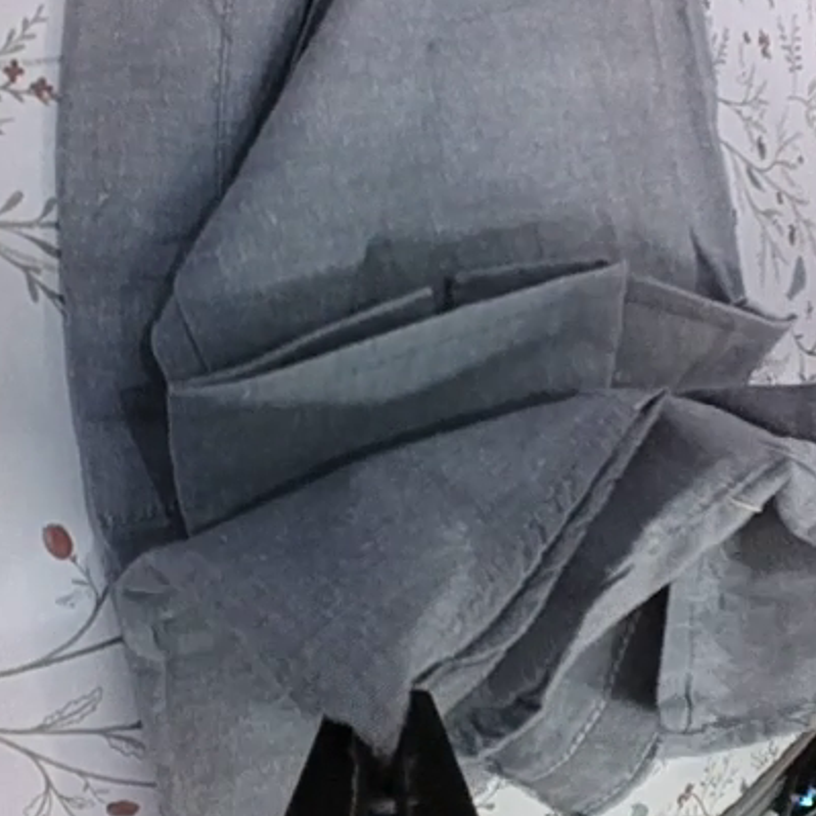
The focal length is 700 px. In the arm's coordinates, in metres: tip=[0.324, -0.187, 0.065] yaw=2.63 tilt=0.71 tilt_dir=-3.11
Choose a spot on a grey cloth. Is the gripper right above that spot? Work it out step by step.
Grey cloth: at (416, 340)
Where the gripper would land: (204, 574)
Error right in the image ~ 0.032 m
Error up in the image ~ 0.052 m
Image right, in the arm's axes = (cos(yaw), sin(yaw)) = (cos(2.63), sin(2.63)) = (-0.872, 0.490)
Image up, in the arm's axes = (-sin(yaw), cos(yaw)) = (-0.490, -0.872)
Move = error right * image right + error up * image up = 0.032 * (-0.872, 0.490) + 0.052 * (-0.490, -0.872) = (-0.053, -0.030) m
Goal = tip + move = (0.324, -0.187) + (-0.053, -0.030) = (0.271, -0.217) m
Length of the move = sqrt((-0.053)**2 + (-0.030)**2) = 0.061 m
Lined up (within 0.02 m)? 0.061 >= 0.02, so no
